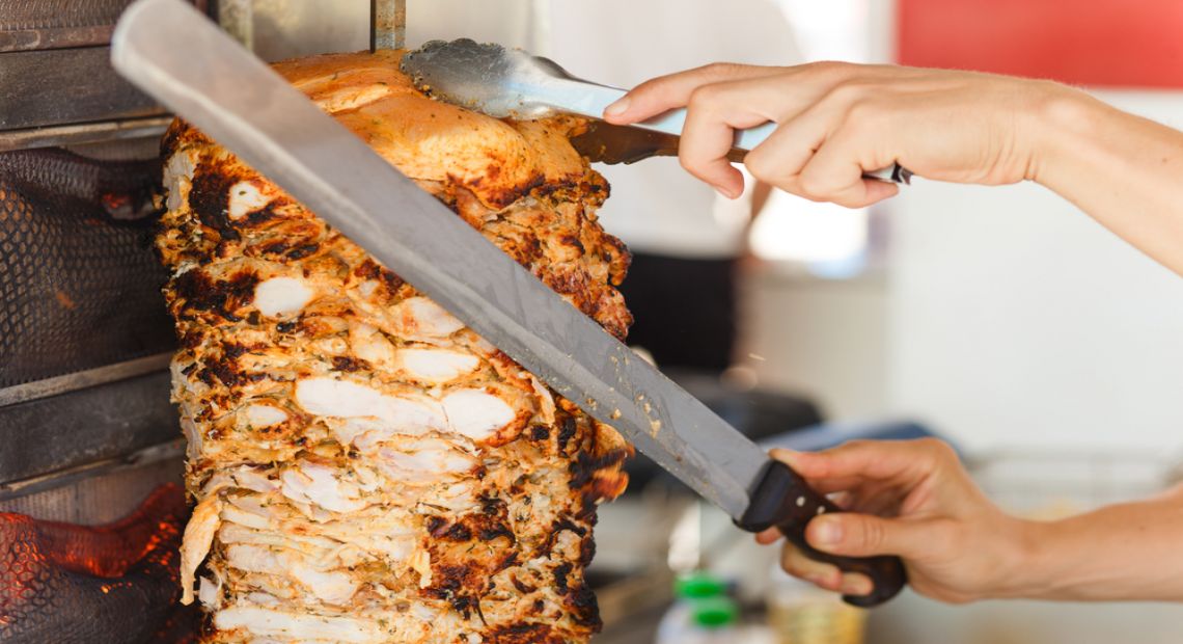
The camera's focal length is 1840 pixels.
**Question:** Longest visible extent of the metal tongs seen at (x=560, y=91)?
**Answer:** 241 millimeters

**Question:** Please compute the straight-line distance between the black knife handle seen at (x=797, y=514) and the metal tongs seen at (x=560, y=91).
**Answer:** 302 millimeters

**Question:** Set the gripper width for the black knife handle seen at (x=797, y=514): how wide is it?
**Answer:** 31 millimeters

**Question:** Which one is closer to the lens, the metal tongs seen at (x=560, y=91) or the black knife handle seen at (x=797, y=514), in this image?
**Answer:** the metal tongs

